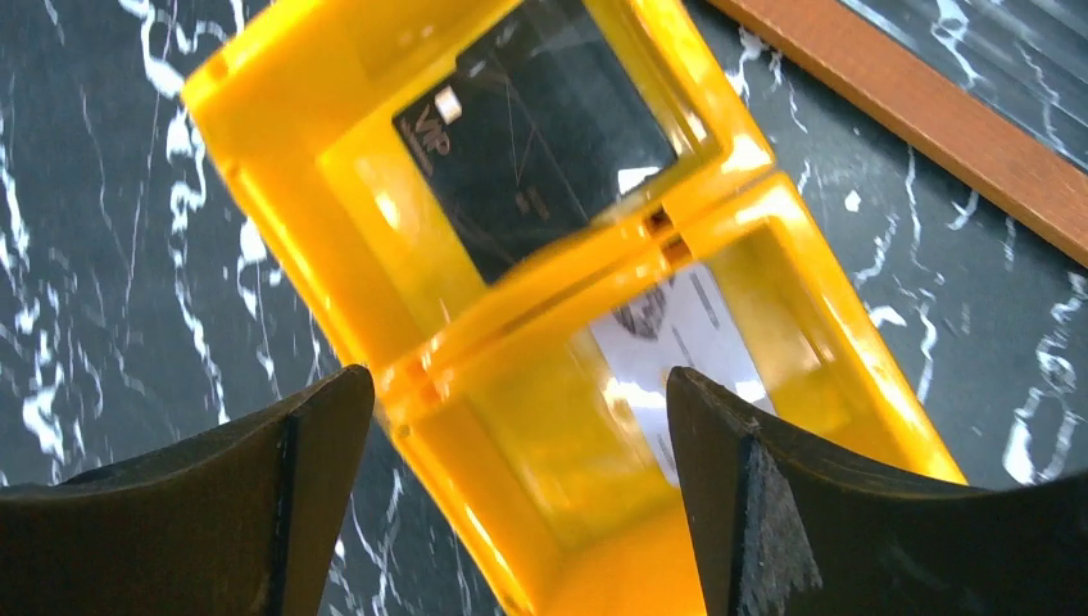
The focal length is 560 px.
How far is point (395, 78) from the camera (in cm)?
23.0
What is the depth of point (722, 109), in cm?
15.1
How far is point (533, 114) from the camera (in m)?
0.228
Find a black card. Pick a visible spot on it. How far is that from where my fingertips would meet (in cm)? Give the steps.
Where the fingertips would meet: pixel (515, 379), depth ≈ 14.9 cm
Black card: pixel (534, 135), depth ≈ 23.0 cm
Forward = object depth − fingertip depth = 23.0 − 14.9 = 8.1 cm
Right of the fingertips ≈ 0.3 cm
Down from the fingertips ≈ -9.1 cm
Total distance = √(forward² + right² + down²) = √(8.1² + 0.3² + (-9.1)²) = 12.2 cm
